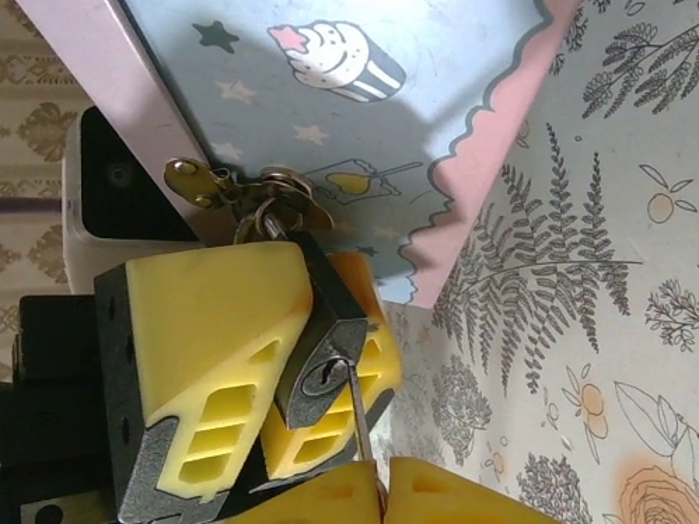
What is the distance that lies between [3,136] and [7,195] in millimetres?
67

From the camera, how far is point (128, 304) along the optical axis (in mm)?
111

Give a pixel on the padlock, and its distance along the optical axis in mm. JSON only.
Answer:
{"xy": [320, 366], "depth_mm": 104}

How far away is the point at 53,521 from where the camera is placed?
0.136m

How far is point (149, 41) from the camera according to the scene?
8.5 cm

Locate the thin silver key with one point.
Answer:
(362,430)

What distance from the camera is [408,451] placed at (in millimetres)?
362

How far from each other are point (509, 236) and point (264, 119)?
143 mm

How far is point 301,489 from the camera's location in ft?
0.258

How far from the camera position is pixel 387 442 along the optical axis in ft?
1.352

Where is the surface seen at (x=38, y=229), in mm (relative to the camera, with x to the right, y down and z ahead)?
(-358, -38, 645)

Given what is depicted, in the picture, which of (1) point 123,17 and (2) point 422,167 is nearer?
(1) point 123,17

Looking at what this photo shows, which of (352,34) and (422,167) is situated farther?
(422,167)

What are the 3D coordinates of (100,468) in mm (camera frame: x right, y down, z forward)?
(-66, 54, 144)

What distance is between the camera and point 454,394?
0.922 feet

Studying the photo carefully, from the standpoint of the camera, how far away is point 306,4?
0.246 ft

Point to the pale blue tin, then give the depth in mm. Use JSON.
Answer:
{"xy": [383, 31], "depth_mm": 77}

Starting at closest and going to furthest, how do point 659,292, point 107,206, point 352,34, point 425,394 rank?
point 352,34
point 659,292
point 107,206
point 425,394

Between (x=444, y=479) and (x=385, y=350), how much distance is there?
40mm

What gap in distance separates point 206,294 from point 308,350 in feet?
0.073
